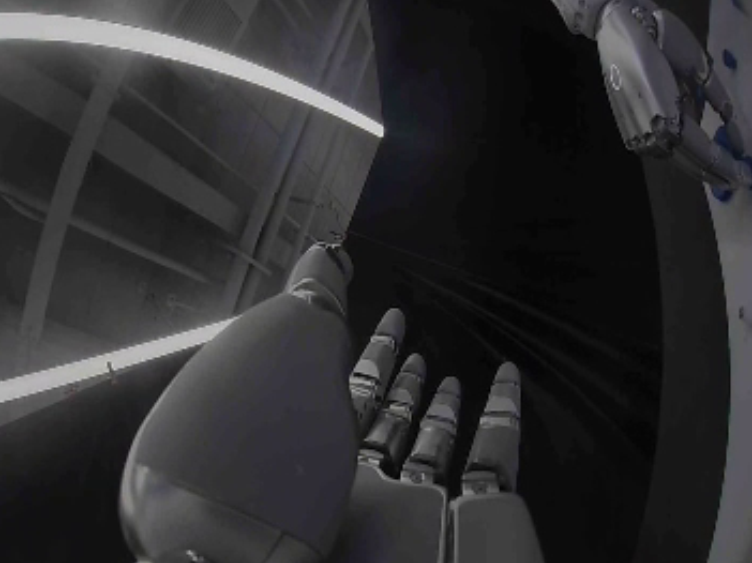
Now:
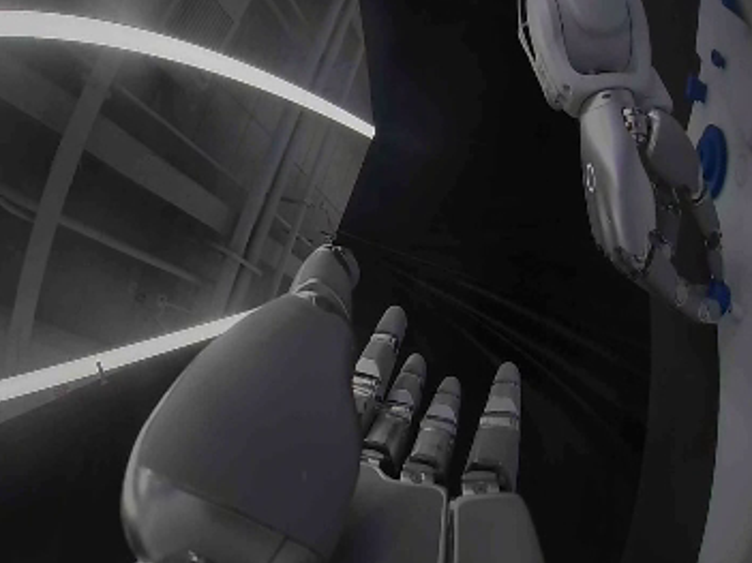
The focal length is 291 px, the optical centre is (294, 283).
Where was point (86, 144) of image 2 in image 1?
[96, 145]
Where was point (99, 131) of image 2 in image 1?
[109, 132]
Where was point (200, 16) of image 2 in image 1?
[208, 16]
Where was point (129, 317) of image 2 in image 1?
[139, 317]
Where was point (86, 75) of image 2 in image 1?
[95, 77]
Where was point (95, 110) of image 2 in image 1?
[104, 111]
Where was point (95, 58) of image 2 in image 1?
[104, 60]
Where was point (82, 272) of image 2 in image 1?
[92, 272]
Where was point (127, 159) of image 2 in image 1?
[137, 160]
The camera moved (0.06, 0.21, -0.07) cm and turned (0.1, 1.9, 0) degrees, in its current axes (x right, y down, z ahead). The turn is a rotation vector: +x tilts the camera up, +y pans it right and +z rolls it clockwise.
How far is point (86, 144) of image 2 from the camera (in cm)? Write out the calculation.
In image 1: (96, 145)
Lens distortion: too large to triangulate
Depth by eye ≈ 174.2 cm
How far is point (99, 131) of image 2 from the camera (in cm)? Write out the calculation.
In image 1: (109, 132)
Lens distortion: too large to triangulate
Depth by eye ≈ 178.1 cm
